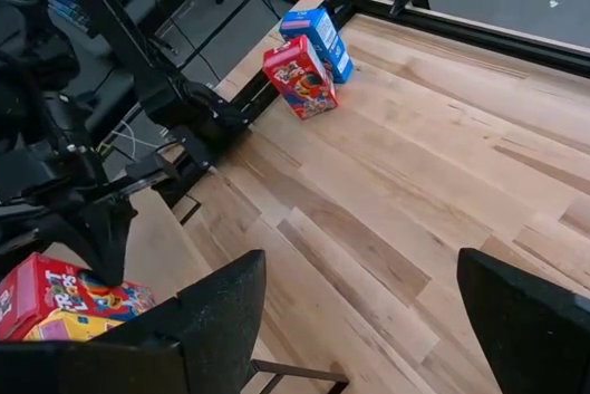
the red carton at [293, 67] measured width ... 78 mm.
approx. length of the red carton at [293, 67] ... 125 mm.
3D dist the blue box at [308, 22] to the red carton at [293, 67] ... 71 mm.
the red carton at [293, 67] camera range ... 548 mm.
